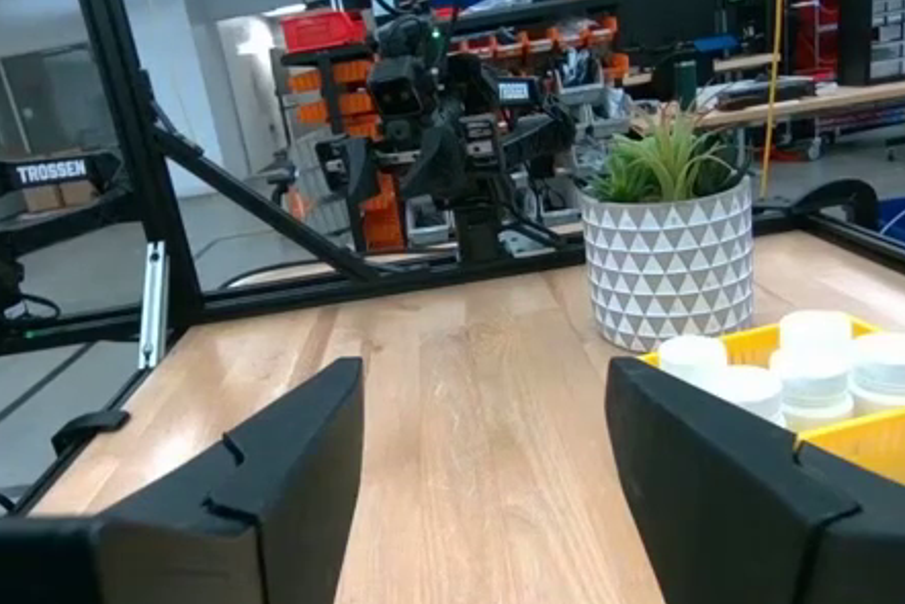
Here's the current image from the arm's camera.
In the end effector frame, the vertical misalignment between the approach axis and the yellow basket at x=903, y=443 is 135 mm down.
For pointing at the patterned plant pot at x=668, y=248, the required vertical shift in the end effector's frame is down.
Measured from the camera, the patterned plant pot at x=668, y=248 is 498 mm away.
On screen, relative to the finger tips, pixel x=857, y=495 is lower.
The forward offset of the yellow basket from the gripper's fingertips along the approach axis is 172 mm.
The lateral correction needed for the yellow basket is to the right.
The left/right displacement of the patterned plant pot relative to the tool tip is 174 mm right.
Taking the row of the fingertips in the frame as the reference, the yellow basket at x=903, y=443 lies below it.
